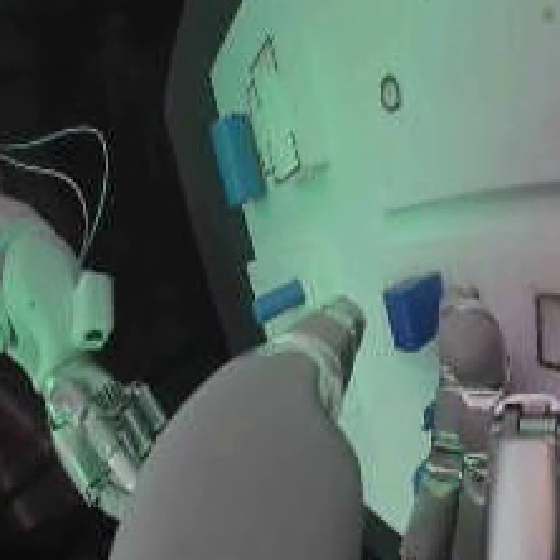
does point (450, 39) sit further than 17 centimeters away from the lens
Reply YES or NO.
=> NO
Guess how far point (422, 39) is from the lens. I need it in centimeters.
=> Roughly 11.8 centimeters
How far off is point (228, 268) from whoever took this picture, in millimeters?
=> Roughly 502 millimeters
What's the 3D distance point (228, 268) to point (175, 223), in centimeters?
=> Roughly 26.4 centimeters
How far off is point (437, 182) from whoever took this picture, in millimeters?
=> Roughly 128 millimeters
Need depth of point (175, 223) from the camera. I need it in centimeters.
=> Roughly 70.9 centimeters
